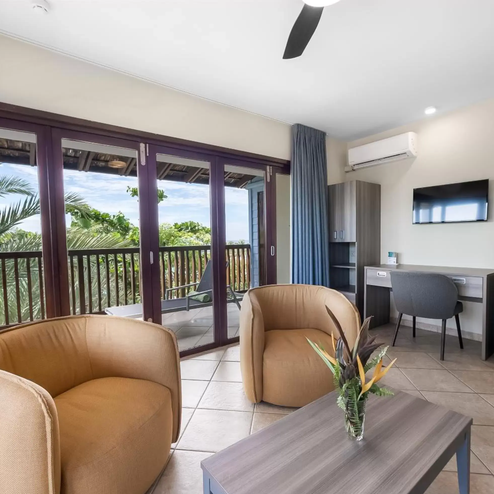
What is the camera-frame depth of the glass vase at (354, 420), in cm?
107.5
